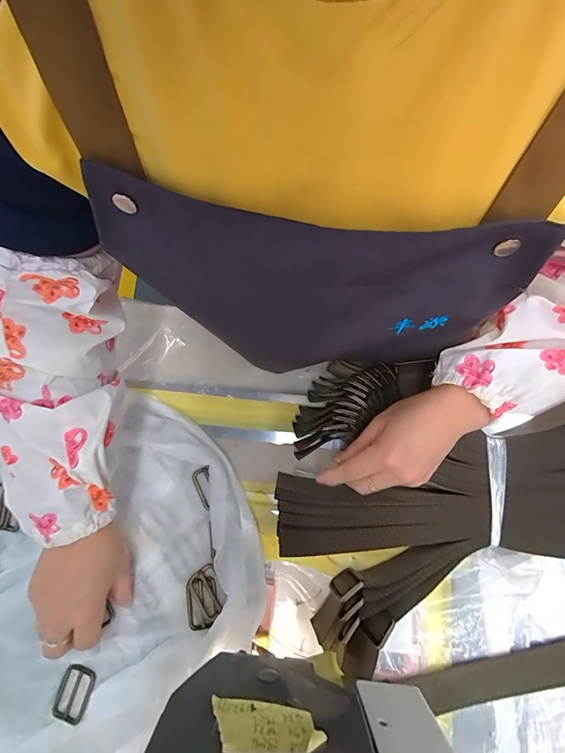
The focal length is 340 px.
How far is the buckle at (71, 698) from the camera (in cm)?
31.9
